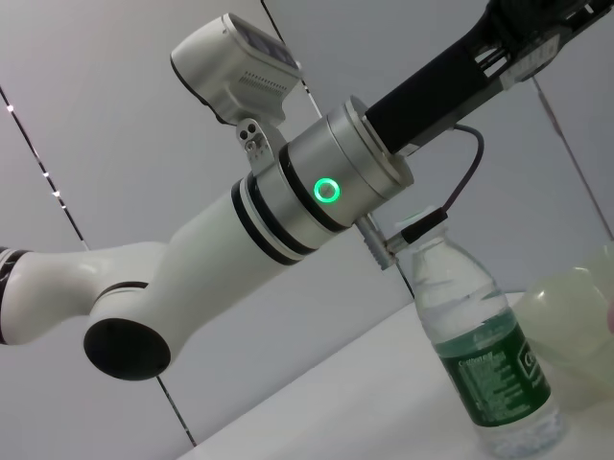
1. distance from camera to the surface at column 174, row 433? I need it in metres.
About 0.789 metres
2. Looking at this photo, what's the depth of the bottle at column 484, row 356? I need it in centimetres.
About 38.3 centimetres
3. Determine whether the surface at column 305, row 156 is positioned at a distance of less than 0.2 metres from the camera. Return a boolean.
False
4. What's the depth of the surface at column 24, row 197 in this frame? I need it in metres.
About 0.757 metres
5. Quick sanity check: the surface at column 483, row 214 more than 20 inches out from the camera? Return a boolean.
True
